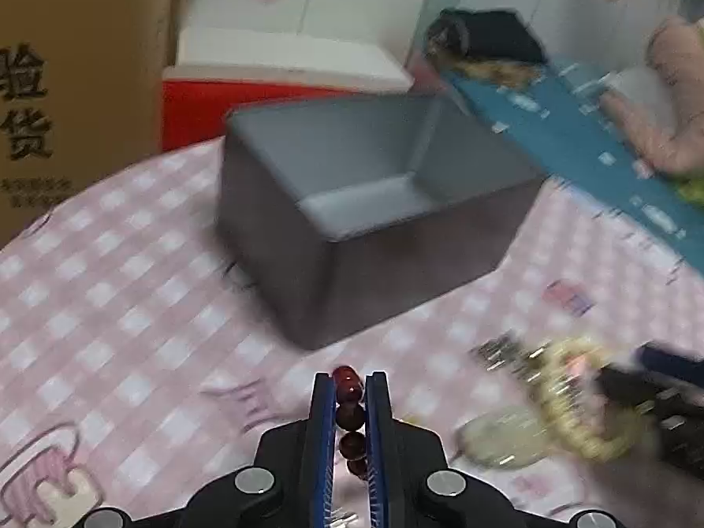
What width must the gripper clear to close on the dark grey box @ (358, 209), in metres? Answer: 0.114 m
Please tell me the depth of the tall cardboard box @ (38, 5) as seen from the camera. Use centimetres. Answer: 54.7 cm
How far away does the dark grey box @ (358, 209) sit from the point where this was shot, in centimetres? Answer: 29.1 cm
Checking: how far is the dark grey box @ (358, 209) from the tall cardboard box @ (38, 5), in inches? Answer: 25.7 in
